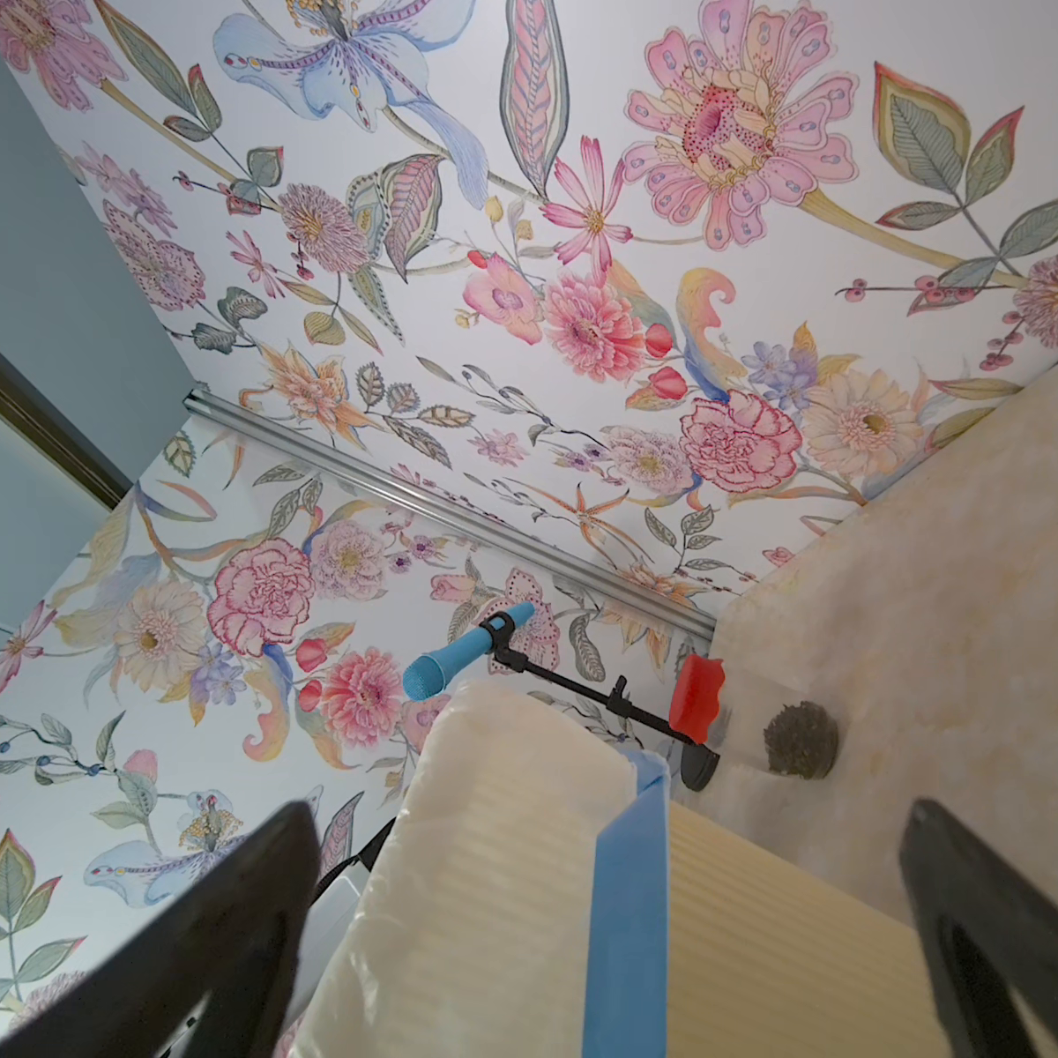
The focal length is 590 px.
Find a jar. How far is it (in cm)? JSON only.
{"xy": [755, 721], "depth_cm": 52.0}
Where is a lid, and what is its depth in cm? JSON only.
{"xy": [696, 703], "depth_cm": 51.9}
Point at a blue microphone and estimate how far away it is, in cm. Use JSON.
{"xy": [437, 666], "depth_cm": 71.3}
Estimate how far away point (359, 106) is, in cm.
46.8
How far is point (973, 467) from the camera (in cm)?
47.9
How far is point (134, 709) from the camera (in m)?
0.820
